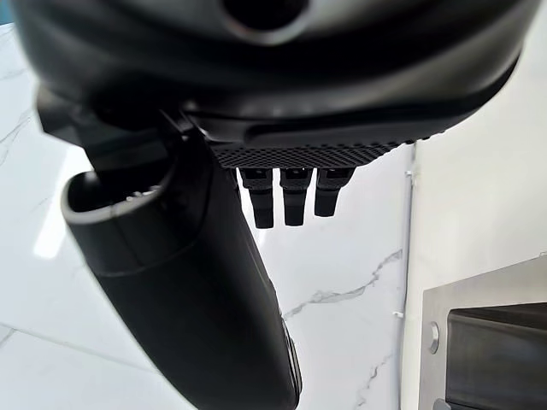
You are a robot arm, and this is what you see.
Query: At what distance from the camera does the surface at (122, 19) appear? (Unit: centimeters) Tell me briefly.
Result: The distance from the camera to the surface at (122, 19) is 3.7 centimeters.
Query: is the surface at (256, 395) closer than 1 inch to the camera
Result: No
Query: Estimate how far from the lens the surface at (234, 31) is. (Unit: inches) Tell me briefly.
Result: The surface at (234, 31) appears at a camera distance of 1.7 inches.
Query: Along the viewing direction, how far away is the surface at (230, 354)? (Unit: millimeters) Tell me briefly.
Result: Looking through the camera, the surface at (230, 354) is about 68 millimeters away.
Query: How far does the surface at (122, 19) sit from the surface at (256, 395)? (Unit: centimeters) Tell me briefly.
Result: As the crow flies, the surface at (256, 395) to the surface at (122, 19) is 9.3 centimeters.
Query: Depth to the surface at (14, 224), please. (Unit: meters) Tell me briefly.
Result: The camera sees the surface at (14, 224) at a depth of 0.410 meters.
